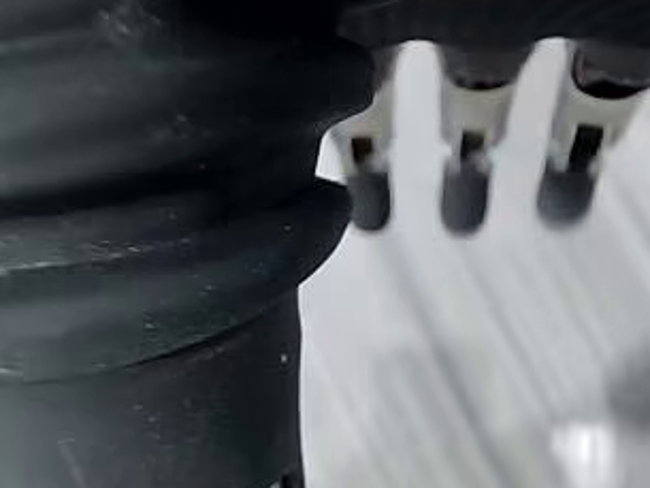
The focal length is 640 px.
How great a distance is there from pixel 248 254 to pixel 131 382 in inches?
0.69

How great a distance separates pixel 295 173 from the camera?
0.228 ft

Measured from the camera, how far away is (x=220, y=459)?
73 millimetres

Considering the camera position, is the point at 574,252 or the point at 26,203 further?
the point at 574,252

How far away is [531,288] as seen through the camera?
552mm

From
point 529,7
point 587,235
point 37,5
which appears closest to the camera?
point 37,5

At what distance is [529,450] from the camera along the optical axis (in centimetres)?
54.5

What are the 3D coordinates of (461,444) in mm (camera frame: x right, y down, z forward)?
(124, 182, 564)

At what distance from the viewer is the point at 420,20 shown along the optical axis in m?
0.097

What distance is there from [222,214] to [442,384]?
1.763 feet

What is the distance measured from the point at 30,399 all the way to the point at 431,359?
535mm

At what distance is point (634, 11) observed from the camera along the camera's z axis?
10.0cm

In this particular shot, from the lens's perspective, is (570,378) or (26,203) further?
(570,378)

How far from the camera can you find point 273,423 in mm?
78

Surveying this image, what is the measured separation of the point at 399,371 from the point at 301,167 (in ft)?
1.764

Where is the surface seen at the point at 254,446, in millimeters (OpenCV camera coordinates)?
(-8, 24, 76)

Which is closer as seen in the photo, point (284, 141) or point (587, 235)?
point (284, 141)

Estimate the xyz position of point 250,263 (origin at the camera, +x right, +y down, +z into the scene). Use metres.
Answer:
(-0.007, 0.002, 0.066)

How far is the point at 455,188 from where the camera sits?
18.0 centimetres

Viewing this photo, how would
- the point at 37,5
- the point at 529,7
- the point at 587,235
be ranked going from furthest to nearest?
the point at 587,235 → the point at 529,7 → the point at 37,5

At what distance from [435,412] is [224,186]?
1.792 feet

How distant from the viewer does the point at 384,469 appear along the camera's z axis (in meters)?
0.589
